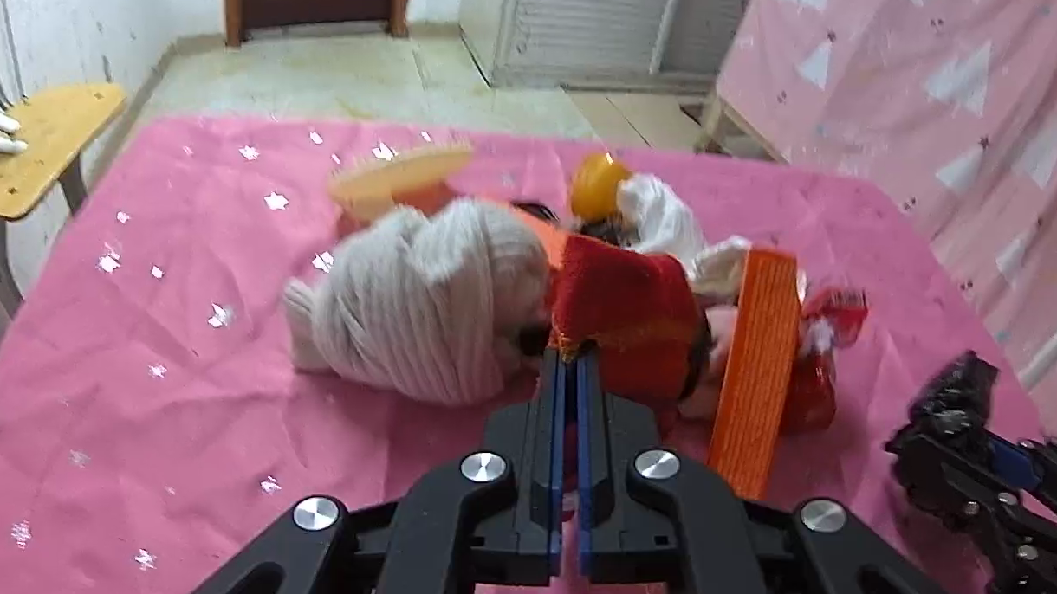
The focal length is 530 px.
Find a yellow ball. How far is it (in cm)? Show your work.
Pixel: (597, 182)
Edges: (584, 221), (611, 155)
Size in the image = sqrt((611 - 584)**2 + (221 - 155)**2) = 71 px
Real size ~ 3.8 cm
Depth = focal length * real size / size in the image = 530 * 3.8 / 71 = 28.4 cm
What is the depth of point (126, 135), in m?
1.439
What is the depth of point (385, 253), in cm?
15.6
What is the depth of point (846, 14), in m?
1.370
